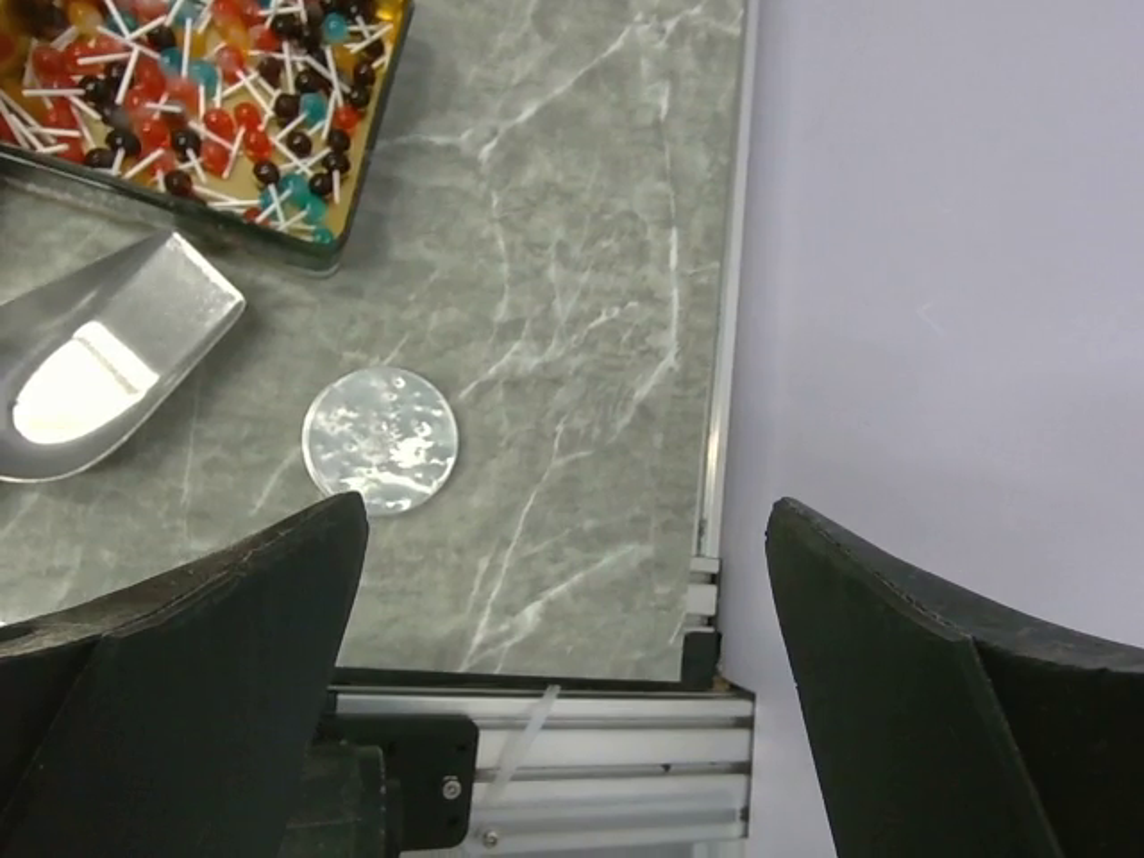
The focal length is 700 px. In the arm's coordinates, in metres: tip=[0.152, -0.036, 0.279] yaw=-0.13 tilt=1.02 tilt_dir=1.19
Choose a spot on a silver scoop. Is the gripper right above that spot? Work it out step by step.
Silver scoop: at (100, 340)
Where the gripper would land: (408, 498)
Error right in the picture ≈ -0.156 m
Error up in the picture ≈ 0.081 m
Picture right, in the arm's axes = (cos(yaw), sin(yaw)) = (cos(-0.13), sin(-0.13)) = (0.992, -0.130)
Picture up, in the arm's axes = (-sin(yaw), cos(yaw)) = (0.130, 0.992)
Move = error right * picture right + error up * picture up = -0.156 * (0.992, -0.130) + 0.081 * (0.130, 0.992) = (-0.144, 0.101) m
Target = tip + move = (0.152, -0.036) + (-0.144, 0.101) = (0.008, 0.065) m
Length of the move = sqrt((-0.144)^2 + 0.101^2) = 0.176 m
Lined up (within 0.02 m)? 0.176 >= 0.02, so no
